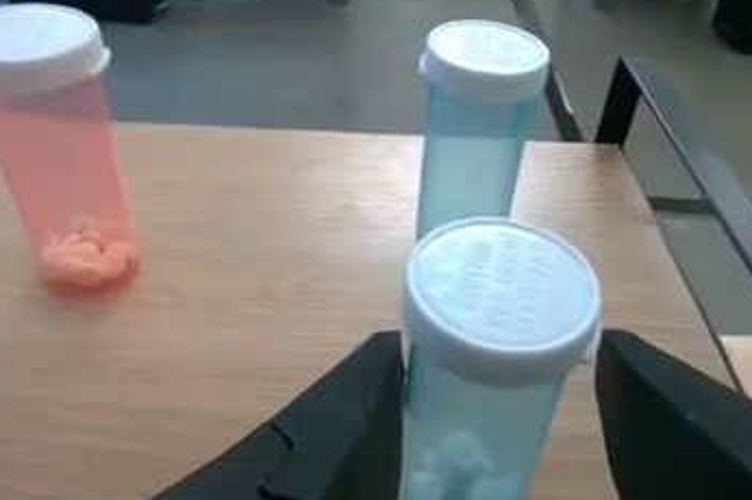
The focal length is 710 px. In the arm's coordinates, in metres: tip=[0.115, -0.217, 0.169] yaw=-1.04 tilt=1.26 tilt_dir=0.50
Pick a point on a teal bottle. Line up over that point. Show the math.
Teal bottle: pixel (483, 388)
Spot straight below the gripper: (512, 358)
Gap right in the picture ≈ -0.007 m
Gap up in the picture ≈ -0.013 m
Picture right, in the arm's axes = (cos(yaw), sin(yaw)) = (cos(-1.04), sin(-1.04)) = (0.506, -0.862)
Picture up, in the arm's axes = (-sin(yaw), cos(yaw)) = (0.862, 0.506)
Move = gap right × picture right + gap up × picture up = -0.007 × (0.506, -0.862) + (-0.013) × (0.862, 0.506) = (-0.015, -0.001) m
New position = tip + move = (0.115, -0.217) + (-0.015, -0.001) = (0.100, -0.218) m
Distance to move = √((-0.015)² + (-0.001)²) = 0.015 m
Already lined up (within 0.02 m)? 0.015 < 0.02, so yes
